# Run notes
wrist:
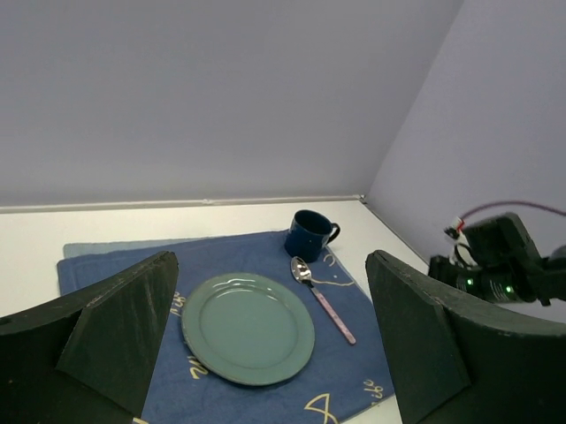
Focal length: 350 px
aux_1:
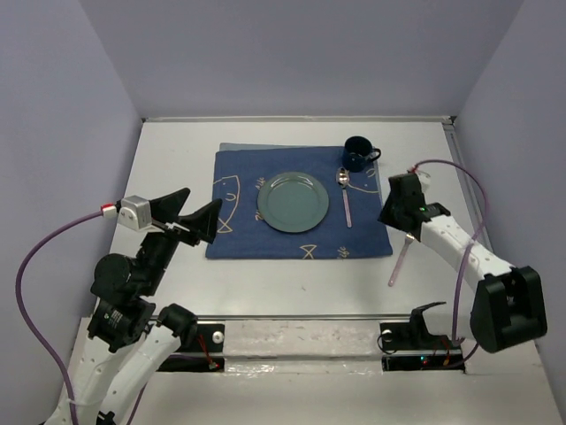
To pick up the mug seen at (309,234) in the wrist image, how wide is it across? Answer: about 8.7 cm
